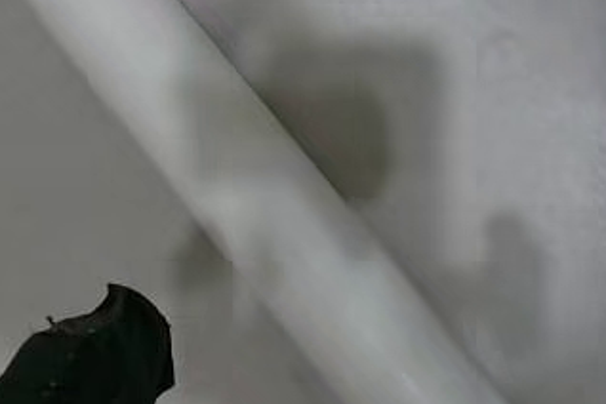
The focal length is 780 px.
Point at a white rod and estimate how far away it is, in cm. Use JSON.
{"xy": [262, 222], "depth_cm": 15.3}
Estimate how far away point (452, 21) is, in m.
0.168
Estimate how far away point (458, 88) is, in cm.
16.9
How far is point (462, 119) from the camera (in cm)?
17.0
